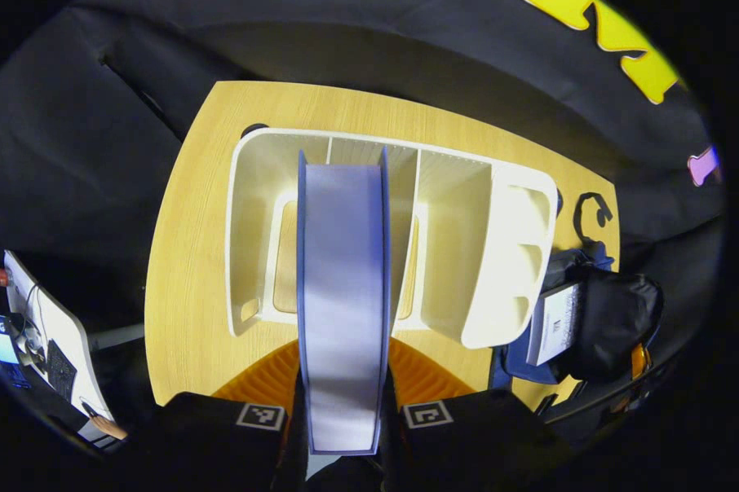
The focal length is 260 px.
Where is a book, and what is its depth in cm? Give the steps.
Pixel: (343, 300)
Edges: (297, 304), (390, 303)
Size in the image = √((390 − 297)² + (304 − 303)²) = 93 px
Real size ≈ 4.0 cm
Distance from the camera = focal length × real size / size in the image = 260 × 4.0 / 93 = 11.2 cm
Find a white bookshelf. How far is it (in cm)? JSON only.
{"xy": [462, 260], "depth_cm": 28.4}
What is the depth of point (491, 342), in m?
0.251
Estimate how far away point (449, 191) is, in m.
0.322
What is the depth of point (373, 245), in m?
0.109
